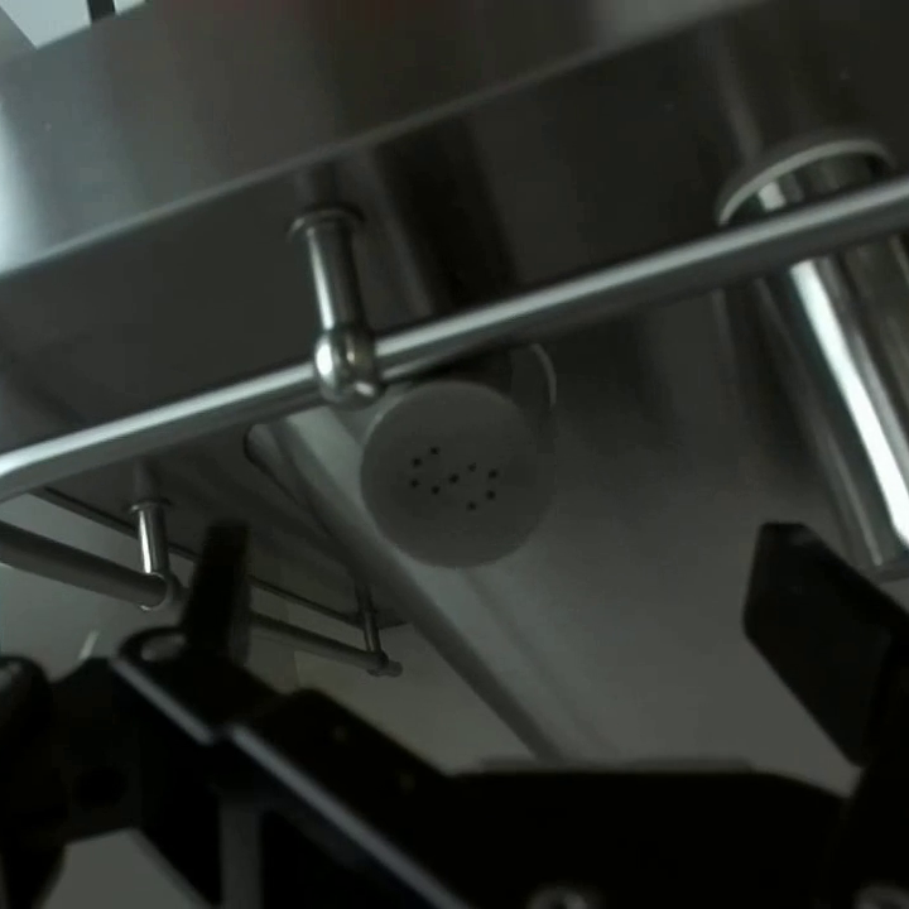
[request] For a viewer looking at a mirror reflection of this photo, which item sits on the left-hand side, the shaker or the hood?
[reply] the shaker
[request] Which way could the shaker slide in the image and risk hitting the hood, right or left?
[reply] left
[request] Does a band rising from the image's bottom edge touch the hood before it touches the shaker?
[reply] no
